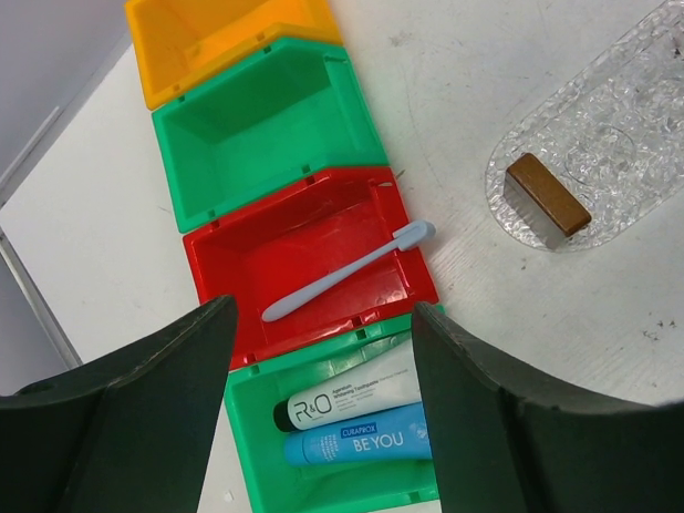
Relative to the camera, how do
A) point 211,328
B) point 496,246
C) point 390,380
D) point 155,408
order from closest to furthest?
point 155,408, point 211,328, point 390,380, point 496,246

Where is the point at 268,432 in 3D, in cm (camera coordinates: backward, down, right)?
(-35.9, 14.6, -6.1)

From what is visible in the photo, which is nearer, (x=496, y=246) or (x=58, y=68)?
(x=496, y=246)

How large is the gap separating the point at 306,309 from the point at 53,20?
44.2cm

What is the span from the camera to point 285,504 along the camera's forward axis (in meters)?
0.329

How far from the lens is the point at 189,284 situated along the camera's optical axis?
0.454 m

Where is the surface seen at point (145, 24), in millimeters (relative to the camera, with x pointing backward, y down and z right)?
(-413, -222, -189)

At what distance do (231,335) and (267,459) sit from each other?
24.0 cm

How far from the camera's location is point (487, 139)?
37.2 centimetres

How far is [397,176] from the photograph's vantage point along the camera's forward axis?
1.291 feet

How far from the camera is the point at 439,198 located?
14.93 inches

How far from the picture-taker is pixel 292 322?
0.403 metres

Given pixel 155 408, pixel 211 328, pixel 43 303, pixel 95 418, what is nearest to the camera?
pixel 95 418

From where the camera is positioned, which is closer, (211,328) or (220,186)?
(211,328)

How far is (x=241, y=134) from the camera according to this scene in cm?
44.5

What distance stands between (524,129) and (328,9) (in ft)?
0.674

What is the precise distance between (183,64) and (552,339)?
44.5 cm

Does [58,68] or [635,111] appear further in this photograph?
[58,68]

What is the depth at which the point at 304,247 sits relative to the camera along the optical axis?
1.344ft

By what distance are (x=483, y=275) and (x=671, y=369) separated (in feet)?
0.479

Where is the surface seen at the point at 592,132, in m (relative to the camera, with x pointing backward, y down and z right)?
(-0.344, -0.098, 0.198)

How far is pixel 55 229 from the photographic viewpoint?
0.526 meters

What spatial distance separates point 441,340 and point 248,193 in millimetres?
272
